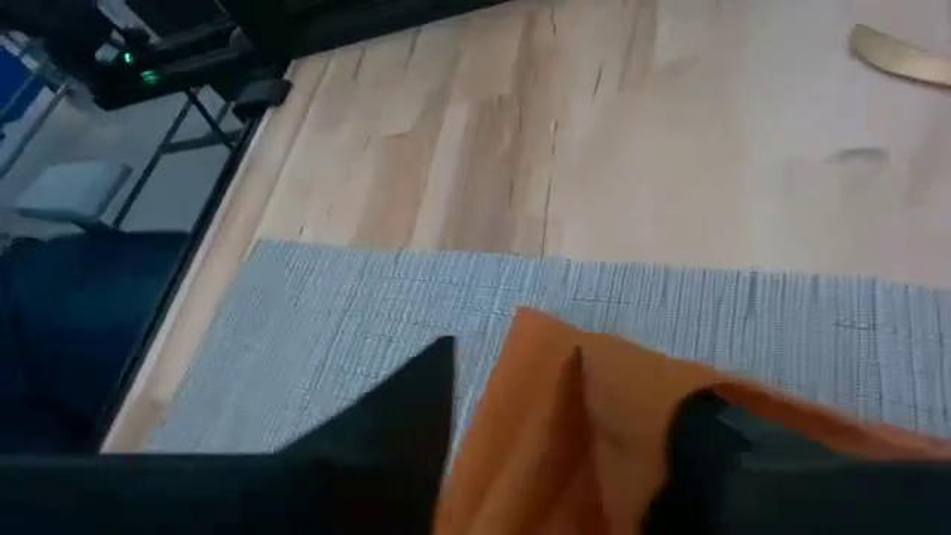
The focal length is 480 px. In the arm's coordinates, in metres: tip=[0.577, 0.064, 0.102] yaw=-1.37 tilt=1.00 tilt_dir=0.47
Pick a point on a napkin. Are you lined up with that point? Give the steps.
Napkin: at (572, 390)
Where the gripper would land if it went straight down: (603, 449)
Error right in the image ≈ -0.005 m
Error up in the image ≈ 0.017 m
Image right, in the arm's axes = (cos(yaw), sin(yaw)) = (cos(-1.37), sin(-1.37)) = (0.199, -0.980)
Image up, in the arm's axes = (-sin(yaw), cos(yaw)) = (0.980, 0.199)
Move = error right · image right + error up · image up = -0.005 · (0.199, -0.980) + 0.017 · (0.980, 0.199) = (0.016, 0.008) m
New position = tip + move = (0.577, 0.064) + (0.016, 0.008) = (0.593, 0.072) m
Distance to move = √(0.016² + 0.008²) = 0.018 m
Lined up (within 0.02 m)? 0.018 < 0.02, so yes
